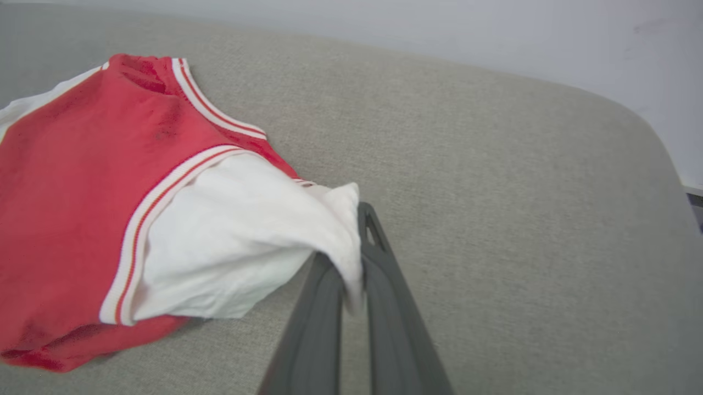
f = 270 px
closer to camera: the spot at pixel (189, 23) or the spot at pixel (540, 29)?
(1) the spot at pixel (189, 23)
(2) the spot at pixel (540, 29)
1

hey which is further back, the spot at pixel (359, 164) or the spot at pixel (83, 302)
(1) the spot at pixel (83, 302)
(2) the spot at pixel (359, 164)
2

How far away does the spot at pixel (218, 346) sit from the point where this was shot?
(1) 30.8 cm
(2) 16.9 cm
2

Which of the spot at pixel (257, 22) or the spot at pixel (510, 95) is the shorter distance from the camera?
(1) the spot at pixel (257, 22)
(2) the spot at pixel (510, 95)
2

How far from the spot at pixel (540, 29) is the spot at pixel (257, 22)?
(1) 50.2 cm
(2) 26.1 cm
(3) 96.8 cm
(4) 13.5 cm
1

